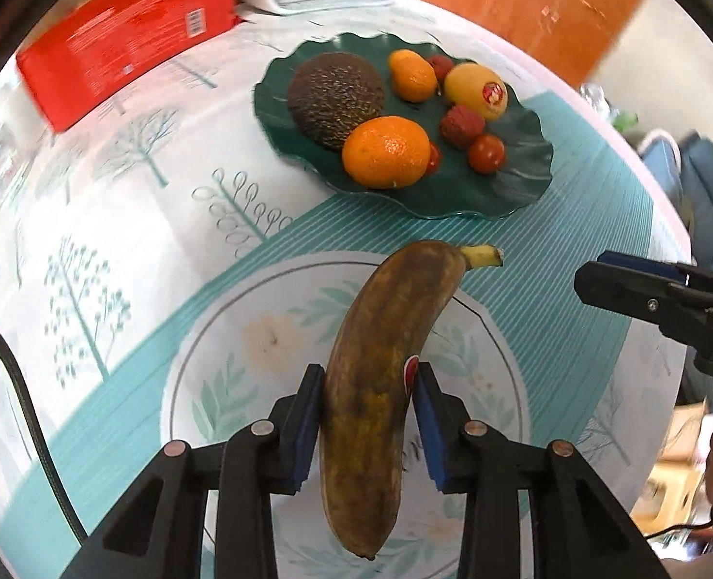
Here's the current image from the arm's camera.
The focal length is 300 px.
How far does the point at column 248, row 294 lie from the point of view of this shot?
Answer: 154 mm
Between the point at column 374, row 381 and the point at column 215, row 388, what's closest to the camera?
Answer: the point at column 374, row 381
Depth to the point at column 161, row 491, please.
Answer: 50 mm
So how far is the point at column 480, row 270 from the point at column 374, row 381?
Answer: 117 mm
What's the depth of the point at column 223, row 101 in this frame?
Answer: 208 mm
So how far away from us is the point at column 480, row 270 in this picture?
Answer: 175 mm
